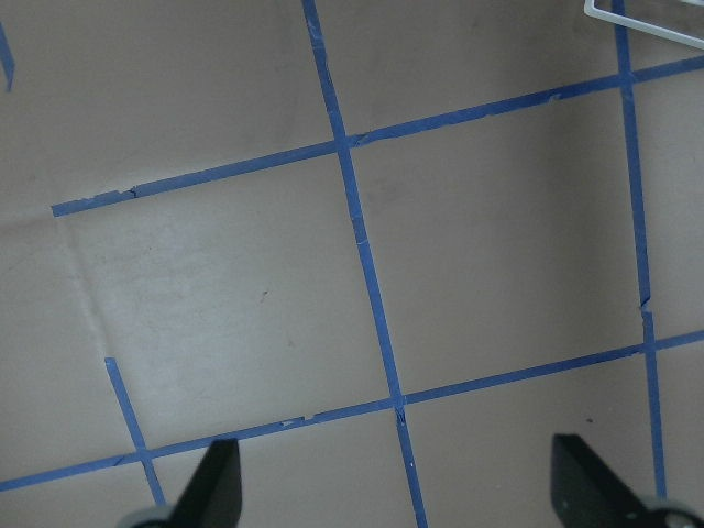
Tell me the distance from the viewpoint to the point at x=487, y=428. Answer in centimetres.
49 centimetres
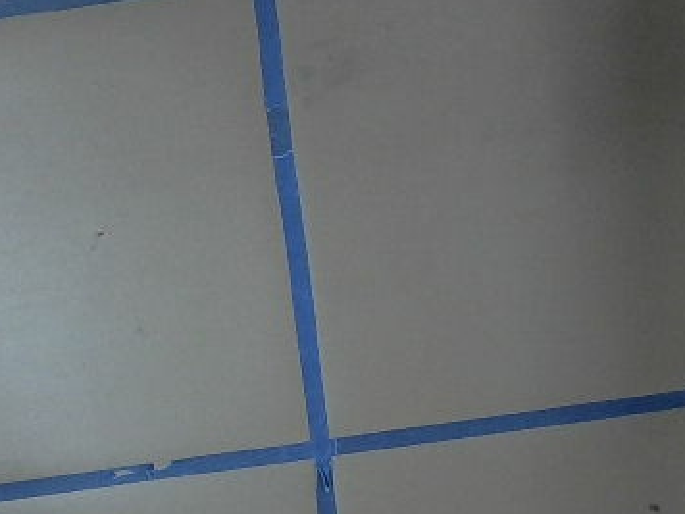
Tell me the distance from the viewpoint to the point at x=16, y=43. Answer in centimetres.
40 centimetres
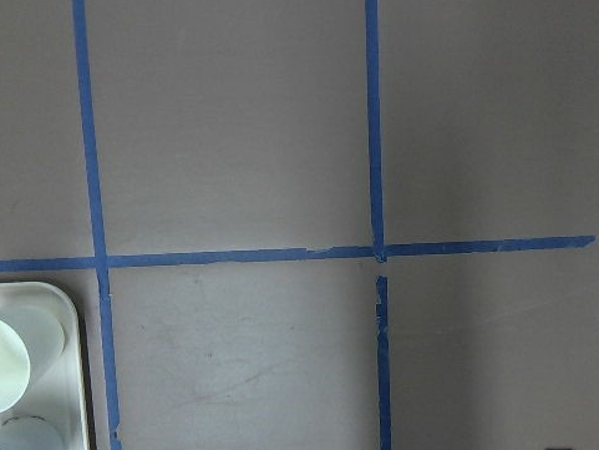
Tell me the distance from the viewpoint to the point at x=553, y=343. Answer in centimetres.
49 centimetres
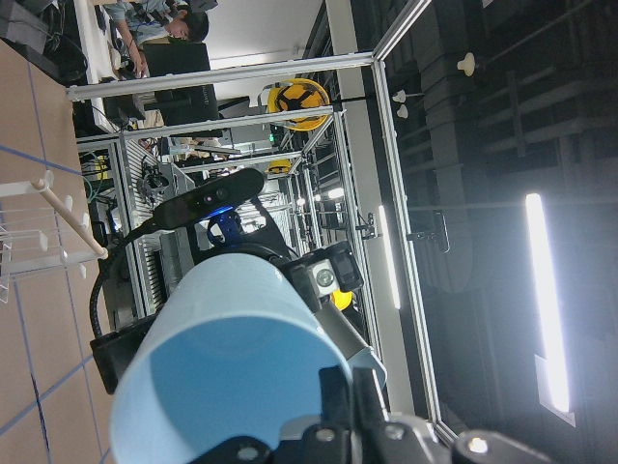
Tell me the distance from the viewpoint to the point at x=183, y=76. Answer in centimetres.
124 centimetres
